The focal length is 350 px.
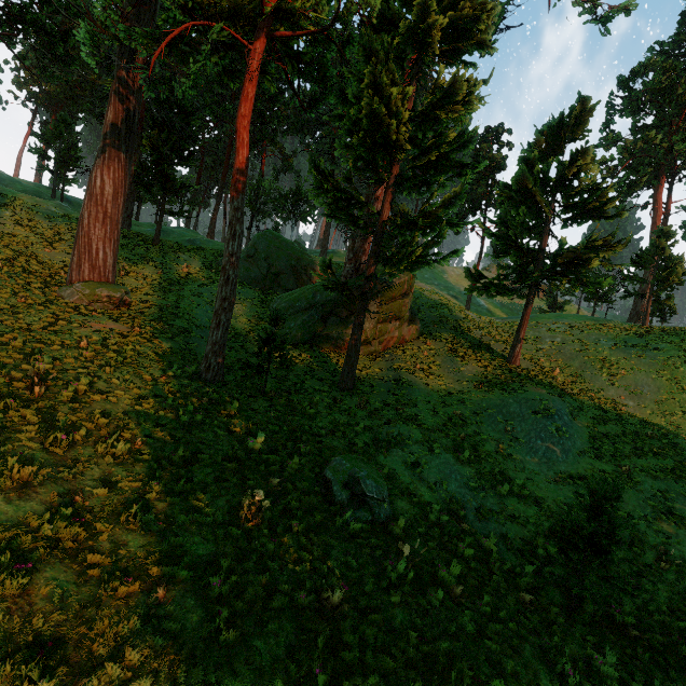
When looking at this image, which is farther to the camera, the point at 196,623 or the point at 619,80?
the point at 619,80

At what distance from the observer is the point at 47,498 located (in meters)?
6.46

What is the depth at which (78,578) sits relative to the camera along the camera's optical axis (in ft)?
18.5

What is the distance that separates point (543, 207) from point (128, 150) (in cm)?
2325

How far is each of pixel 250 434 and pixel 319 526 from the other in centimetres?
382

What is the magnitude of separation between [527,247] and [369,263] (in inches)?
605

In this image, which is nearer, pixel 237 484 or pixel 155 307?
pixel 237 484

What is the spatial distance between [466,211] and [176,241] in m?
34.9

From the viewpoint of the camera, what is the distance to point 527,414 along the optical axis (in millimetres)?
16356

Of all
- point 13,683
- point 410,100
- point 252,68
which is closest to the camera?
point 13,683

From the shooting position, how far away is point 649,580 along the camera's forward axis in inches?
393

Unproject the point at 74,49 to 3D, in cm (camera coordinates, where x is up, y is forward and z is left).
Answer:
(4061, 4788, 3703)

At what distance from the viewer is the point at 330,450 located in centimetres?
1169

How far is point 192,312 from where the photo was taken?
2069 centimetres

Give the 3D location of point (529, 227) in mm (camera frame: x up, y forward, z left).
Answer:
(7752, 23066, -12472)

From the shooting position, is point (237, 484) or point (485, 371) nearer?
point (237, 484)

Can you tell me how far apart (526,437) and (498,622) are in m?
9.87

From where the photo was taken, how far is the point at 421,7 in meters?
13.4

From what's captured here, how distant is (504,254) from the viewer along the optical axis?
79.2 ft

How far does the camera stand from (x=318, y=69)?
16933 mm

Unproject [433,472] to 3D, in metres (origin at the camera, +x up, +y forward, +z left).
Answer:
(-4.53, 12.00, -3.14)

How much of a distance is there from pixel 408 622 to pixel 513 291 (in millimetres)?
20946

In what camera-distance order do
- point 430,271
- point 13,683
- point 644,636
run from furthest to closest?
1. point 430,271
2. point 644,636
3. point 13,683
